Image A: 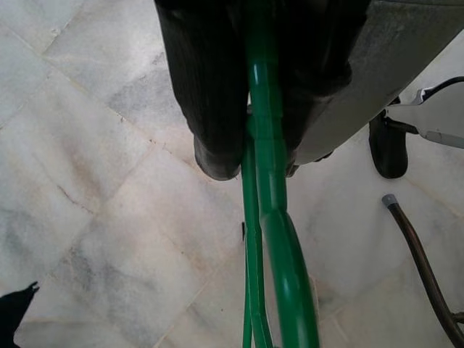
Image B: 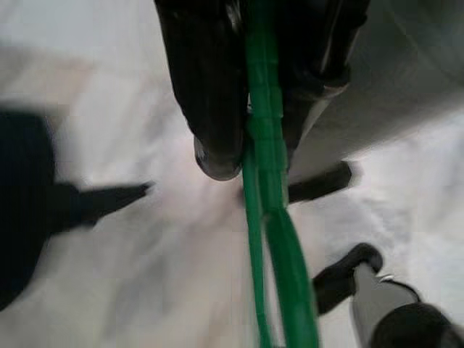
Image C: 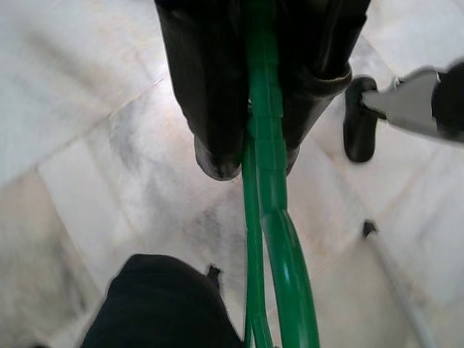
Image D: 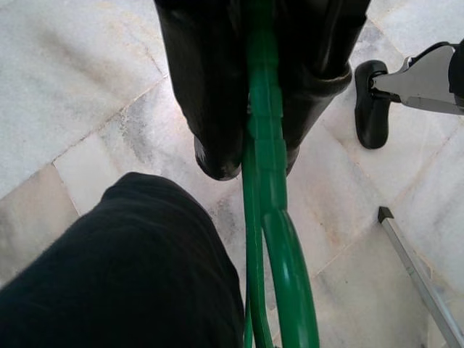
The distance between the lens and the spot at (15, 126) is six hundred ten millimetres.
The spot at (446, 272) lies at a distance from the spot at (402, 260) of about two hundred seven millimetres.
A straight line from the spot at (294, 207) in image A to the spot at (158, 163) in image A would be two hundred ninety-nine millimetres long.
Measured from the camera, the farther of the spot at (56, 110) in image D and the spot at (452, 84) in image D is the spot at (56, 110) in image D.
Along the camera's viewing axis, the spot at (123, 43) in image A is six hundred fourteen millimetres out.
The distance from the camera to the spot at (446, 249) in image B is five hundred ninety-three millimetres.
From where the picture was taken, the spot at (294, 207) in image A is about six hundred two millimetres away.
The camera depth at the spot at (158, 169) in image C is six hundred fifteen millimetres.
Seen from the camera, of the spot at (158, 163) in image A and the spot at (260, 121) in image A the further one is the spot at (158, 163) in image A.
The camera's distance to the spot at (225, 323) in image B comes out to six hundred two millimetres.
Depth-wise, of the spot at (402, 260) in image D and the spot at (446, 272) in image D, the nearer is the spot at (402, 260) in image D.
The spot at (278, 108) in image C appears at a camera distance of sixty millimetres.
